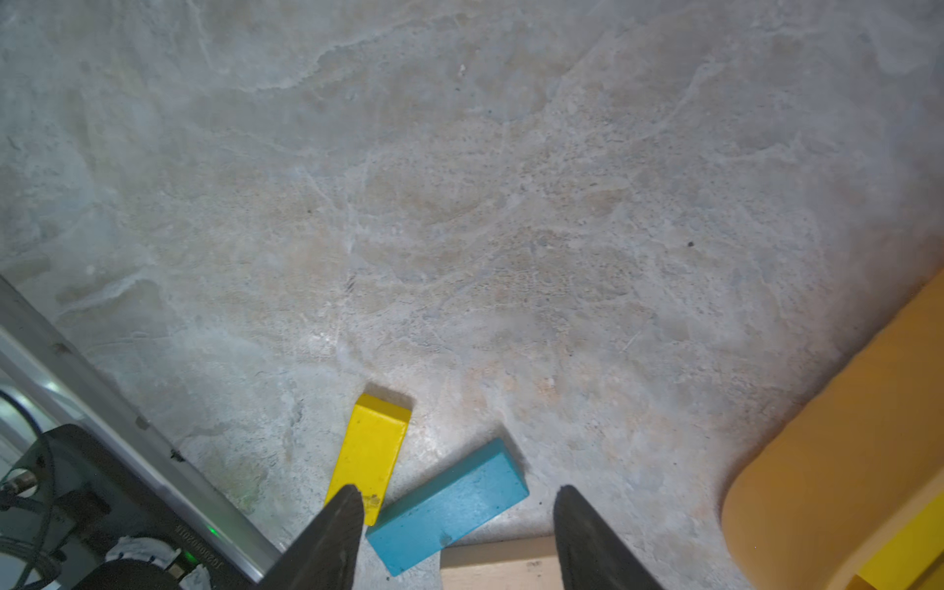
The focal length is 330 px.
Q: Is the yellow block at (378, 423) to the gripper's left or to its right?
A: left
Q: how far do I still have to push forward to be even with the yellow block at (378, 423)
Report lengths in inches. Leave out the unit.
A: 2.5
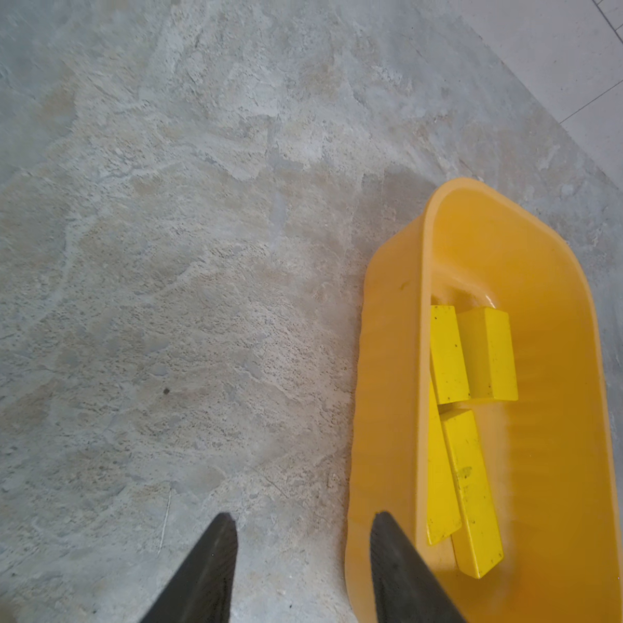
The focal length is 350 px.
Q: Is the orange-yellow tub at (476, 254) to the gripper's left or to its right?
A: right
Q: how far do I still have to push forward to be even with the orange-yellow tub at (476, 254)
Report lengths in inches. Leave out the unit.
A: 7.0
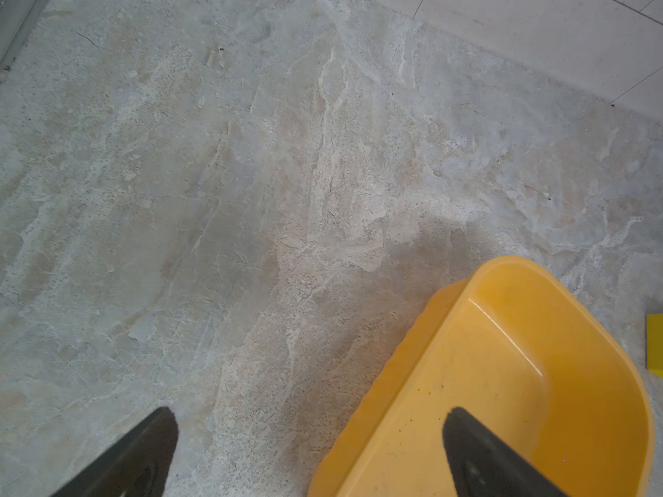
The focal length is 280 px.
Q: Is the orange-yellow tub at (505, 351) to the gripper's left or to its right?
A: right
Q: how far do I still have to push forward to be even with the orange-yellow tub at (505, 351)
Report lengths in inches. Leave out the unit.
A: 4.9
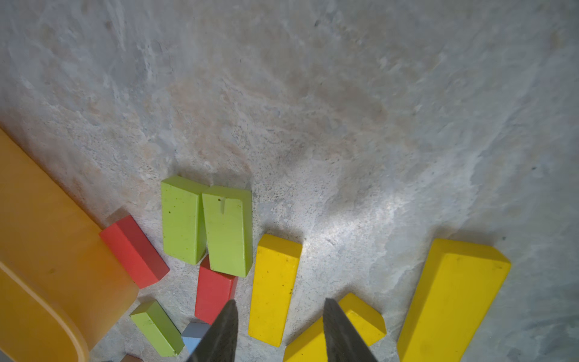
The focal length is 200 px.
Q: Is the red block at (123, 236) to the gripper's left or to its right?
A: left
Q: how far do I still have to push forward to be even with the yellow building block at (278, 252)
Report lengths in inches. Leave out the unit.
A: 1.6
